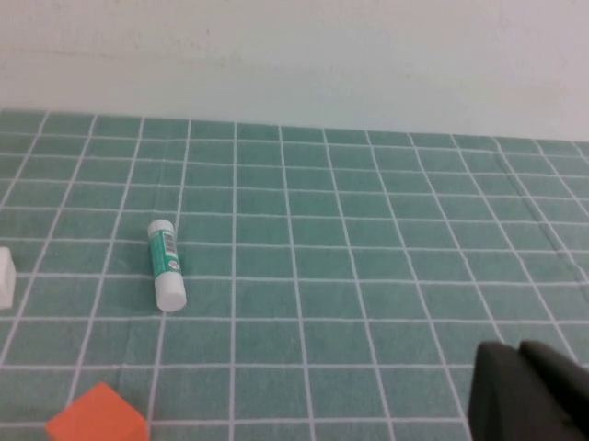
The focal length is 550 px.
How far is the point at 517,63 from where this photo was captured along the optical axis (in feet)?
1.993

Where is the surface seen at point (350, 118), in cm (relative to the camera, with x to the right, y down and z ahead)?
(7.2, -12.6, 63.9)

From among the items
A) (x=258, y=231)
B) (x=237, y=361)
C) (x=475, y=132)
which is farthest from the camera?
(x=475, y=132)

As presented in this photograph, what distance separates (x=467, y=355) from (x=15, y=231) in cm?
36.3

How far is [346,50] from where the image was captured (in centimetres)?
58.7

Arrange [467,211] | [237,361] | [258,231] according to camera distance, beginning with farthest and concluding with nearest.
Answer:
[467,211] → [258,231] → [237,361]

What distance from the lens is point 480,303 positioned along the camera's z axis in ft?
1.458

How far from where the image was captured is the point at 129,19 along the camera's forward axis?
0.556m

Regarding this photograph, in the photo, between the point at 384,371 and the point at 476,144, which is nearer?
the point at 384,371

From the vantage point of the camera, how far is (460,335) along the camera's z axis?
1.363ft

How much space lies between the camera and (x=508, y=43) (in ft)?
1.943

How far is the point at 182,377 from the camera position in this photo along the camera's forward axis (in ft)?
1.188

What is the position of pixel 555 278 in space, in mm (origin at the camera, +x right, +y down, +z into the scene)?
(228, 43, 478)

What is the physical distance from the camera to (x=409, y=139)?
0.639 metres

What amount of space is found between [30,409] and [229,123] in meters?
0.379

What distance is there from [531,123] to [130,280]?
495 millimetres

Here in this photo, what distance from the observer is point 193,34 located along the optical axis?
0.567 metres

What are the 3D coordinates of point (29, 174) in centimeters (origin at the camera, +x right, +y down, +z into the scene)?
(-23.7, -5.0, 51.6)

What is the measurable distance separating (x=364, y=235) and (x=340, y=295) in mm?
82

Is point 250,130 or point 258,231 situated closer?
point 258,231

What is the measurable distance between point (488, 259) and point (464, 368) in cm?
13.1

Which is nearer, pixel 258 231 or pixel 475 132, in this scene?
pixel 258 231

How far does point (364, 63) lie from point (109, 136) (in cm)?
27.9
